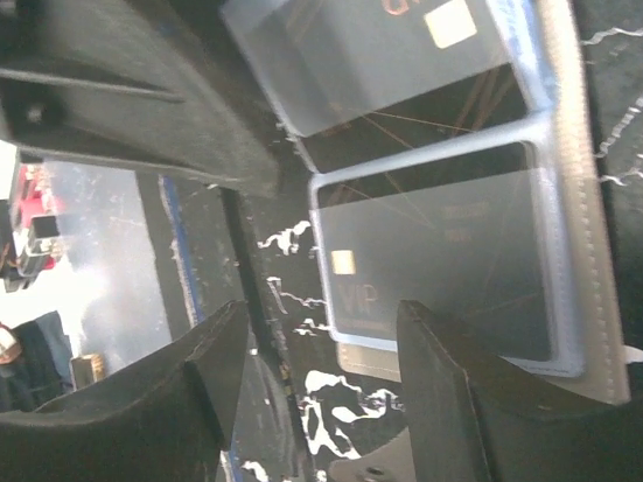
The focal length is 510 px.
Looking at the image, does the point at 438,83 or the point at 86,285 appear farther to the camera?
the point at 86,285

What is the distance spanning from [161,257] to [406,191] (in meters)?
0.250

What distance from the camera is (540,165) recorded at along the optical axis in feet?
0.392

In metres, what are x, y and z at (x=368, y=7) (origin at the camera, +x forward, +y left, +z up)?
(0.147, -0.014, 0.068)

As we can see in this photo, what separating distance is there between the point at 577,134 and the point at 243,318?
3.80 inches

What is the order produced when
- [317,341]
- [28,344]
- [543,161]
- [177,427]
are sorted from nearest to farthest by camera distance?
[177,427] → [543,161] → [317,341] → [28,344]

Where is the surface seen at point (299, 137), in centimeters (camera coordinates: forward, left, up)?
(18.5, 0.8, 3.8)

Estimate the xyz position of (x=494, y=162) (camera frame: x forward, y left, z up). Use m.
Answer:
(0.128, -0.044, 0.020)

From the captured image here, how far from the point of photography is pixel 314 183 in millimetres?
189

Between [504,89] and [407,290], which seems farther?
[407,290]

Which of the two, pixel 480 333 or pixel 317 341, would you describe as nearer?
pixel 480 333

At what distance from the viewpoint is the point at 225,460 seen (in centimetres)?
31.6

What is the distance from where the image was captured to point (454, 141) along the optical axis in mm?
136

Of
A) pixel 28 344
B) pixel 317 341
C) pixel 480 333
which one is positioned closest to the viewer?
pixel 480 333

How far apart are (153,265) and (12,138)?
9.55 inches

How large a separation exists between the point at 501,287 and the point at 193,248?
225 mm

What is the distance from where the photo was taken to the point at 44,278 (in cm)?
97.6

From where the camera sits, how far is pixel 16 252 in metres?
0.897

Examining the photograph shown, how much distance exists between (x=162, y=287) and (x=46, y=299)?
0.866m

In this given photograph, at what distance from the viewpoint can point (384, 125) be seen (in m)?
0.154

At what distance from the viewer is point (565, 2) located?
0.372ft

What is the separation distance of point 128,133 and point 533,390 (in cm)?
12.7

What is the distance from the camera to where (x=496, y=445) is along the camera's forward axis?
62mm
